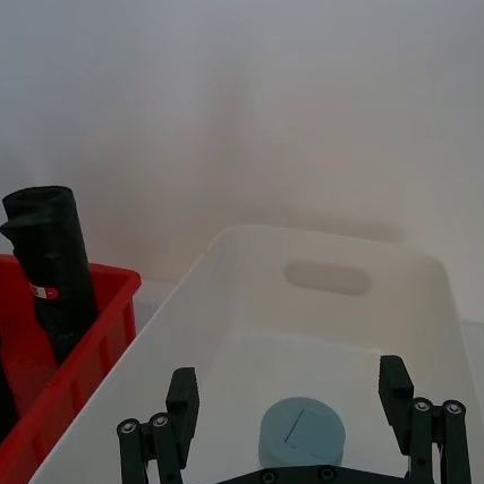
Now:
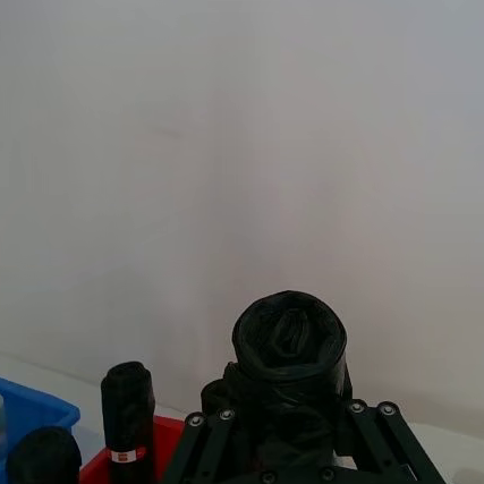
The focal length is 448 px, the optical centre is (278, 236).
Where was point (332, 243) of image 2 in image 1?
[154, 51]
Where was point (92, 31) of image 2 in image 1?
out of view
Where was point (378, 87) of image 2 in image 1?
out of view
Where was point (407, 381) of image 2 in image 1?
[245, 194]
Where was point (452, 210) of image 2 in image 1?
[270, 1]
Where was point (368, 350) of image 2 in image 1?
[206, 167]
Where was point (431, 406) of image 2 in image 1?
[269, 215]
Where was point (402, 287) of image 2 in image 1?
[230, 94]
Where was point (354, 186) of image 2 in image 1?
out of view
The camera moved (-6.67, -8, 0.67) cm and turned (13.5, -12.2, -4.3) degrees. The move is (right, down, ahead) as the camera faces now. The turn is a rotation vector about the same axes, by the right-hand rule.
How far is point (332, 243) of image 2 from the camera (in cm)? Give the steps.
Match in image 1: (154, 51)
Lens distortion: small
Corrected for the turn = (154, 51) rotated by (-13.5, 12.2, 4.3) degrees = (266, 165)
Disparity in y = 165 - 243 = -78 px
Pixels from centre = 165 - 236 = -71 px
Depth = (focal length * move down - pixels from centre * move ahead) / disparity = (448 * (-8) - (-71) * 0.67) / (-78) = (-3584 - (-47.57)) / (-78) = -3536.43 / (-78) = 45.3 cm
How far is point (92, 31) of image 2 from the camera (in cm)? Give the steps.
Match in image 1: out of view, so can't triangulate
Estimated depth ≈ 49.8 cm
